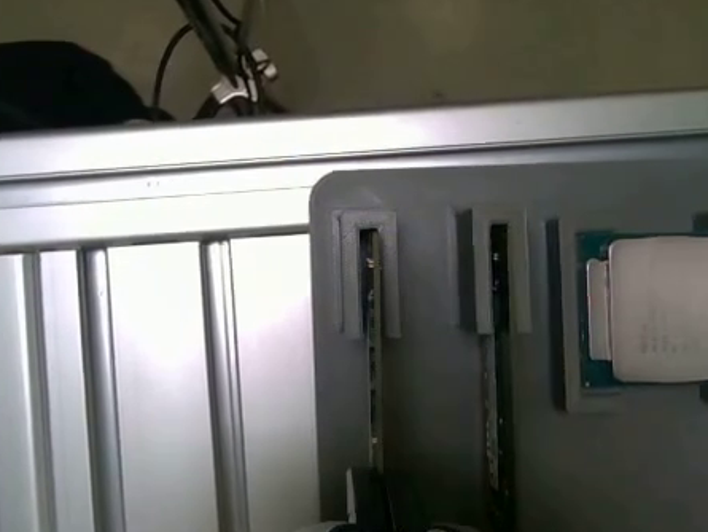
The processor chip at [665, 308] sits 183 mm from the camera.
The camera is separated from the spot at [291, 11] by 1050 mm.
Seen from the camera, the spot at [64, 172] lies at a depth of 198 mm.
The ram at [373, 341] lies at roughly 174 mm from the camera.
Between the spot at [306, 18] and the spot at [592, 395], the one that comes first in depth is the spot at [592, 395].
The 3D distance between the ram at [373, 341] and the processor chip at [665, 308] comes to 86 mm.
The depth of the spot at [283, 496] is 199 mm.
